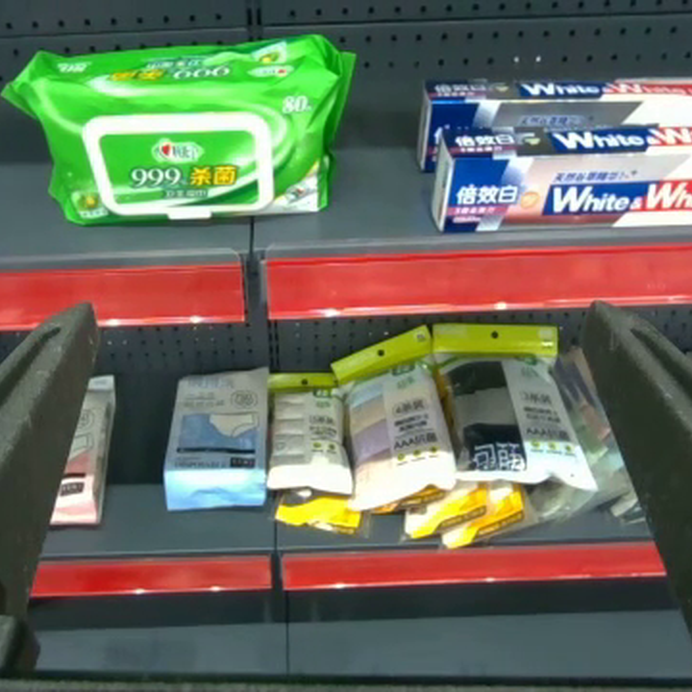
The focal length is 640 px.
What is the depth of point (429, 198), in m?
0.46
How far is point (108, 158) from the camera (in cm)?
40.2
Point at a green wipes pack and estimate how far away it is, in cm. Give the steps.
Pixel: (189, 127)
Edge pixels: (49, 140), (337, 121)
Apparent size = sqrt((337 - 49)^2 + (140 - 121)^2) = 289 px
Actual size: about 18.3 cm
Depth = focal length * actual size / apparent size = 640 * 18.3 / 289 = 40.5 cm
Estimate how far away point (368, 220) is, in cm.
44.1
